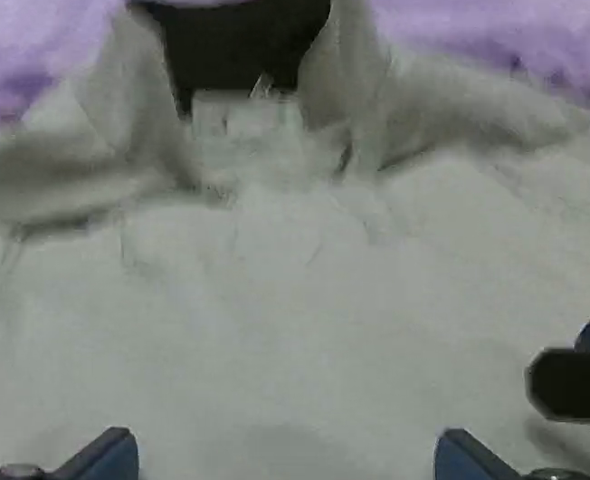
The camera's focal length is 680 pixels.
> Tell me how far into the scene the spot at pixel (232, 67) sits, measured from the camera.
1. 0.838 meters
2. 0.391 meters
2
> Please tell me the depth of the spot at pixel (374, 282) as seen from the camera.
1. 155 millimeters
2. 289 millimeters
2
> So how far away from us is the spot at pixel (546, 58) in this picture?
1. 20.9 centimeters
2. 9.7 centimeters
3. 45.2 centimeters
3
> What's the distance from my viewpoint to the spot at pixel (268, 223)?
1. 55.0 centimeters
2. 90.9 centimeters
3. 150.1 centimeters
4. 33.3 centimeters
4
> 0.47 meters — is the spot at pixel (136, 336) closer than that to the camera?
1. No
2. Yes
2
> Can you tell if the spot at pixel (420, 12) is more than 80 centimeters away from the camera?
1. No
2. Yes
1
